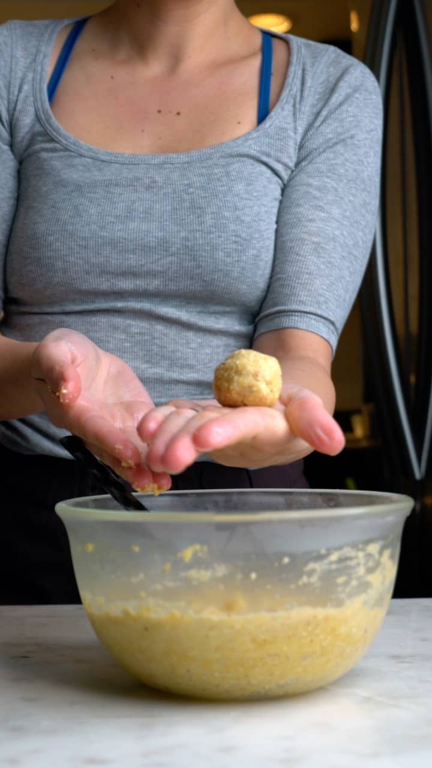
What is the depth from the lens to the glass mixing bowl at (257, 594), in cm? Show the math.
Edge pixels: (56, 505), (412, 505)
Actual span across the view: about 25.0 cm
Span in pixels = 412 - 56 = 356 px
Focal length: about 880 px
Depth = focal length * actual span / span in pixels = 880 * 25.0 / 356 = 61.8 cm
